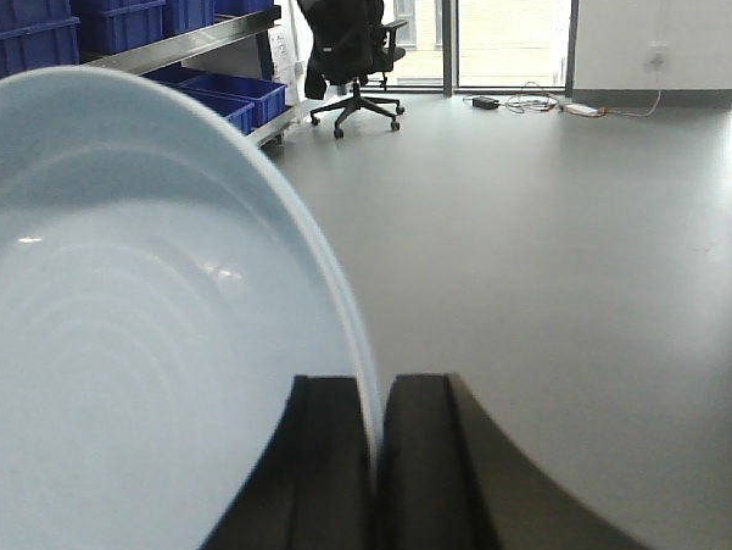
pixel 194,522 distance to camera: 14 centimeters.
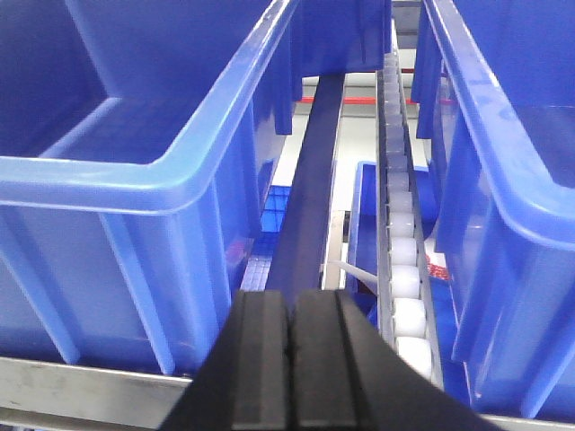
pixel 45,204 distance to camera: 20 centimeters.
